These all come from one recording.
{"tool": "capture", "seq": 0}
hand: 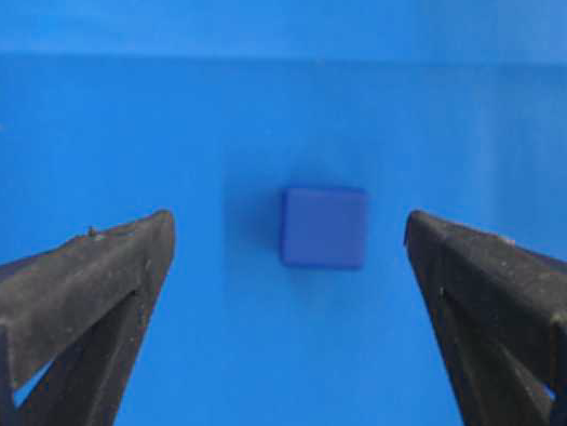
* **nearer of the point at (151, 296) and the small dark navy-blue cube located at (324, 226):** the point at (151, 296)
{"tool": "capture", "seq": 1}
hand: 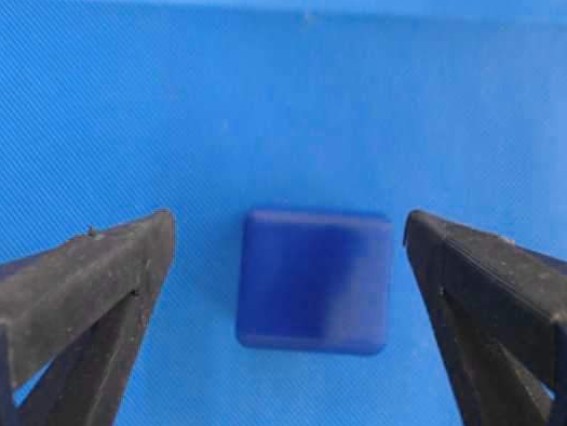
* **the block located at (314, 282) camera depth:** 18.3 centimetres
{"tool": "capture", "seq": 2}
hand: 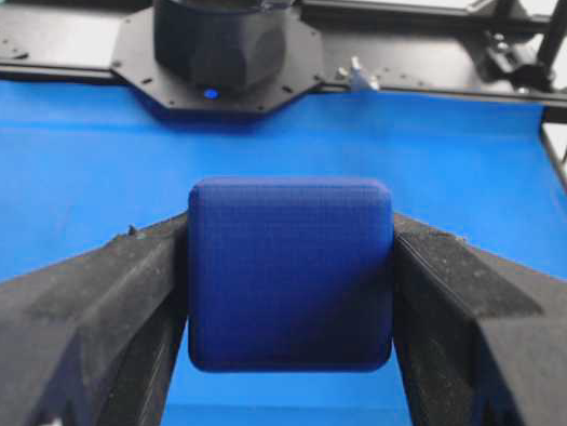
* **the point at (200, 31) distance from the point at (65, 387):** 52.6 centimetres
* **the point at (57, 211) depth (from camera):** 52.8 centimetres
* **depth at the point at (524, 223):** 57.0 centimetres
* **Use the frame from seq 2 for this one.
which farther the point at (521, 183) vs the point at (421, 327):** the point at (521, 183)
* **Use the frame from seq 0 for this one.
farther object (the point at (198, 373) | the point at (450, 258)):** the point at (198, 373)
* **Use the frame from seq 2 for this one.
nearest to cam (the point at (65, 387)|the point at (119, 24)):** the point at (65, 387)
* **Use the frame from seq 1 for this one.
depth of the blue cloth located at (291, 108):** 22.3 centimetres
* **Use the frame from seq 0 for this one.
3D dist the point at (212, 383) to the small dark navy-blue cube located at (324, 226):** 10.9 centimetres
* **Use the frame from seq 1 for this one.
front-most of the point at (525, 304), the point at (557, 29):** the point at (525, 304)
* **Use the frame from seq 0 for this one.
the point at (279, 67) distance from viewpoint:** 35.2 centimetres
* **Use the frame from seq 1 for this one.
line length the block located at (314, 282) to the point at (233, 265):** 4.5 centimetres
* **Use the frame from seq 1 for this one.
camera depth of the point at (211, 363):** 22.0 centimetres
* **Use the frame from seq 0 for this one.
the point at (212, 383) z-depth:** 36.1 centimetres
